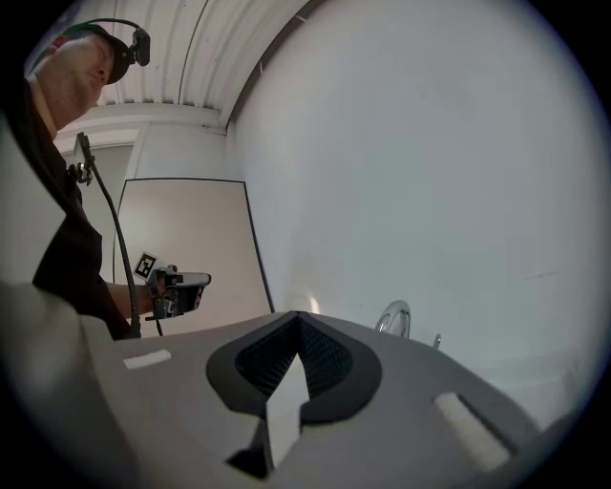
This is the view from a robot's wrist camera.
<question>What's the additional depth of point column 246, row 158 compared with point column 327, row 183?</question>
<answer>0.554 metres</answer>
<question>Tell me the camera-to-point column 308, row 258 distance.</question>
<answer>0.626 metres</answer>
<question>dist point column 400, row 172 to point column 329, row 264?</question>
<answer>0.381 metres</answer>
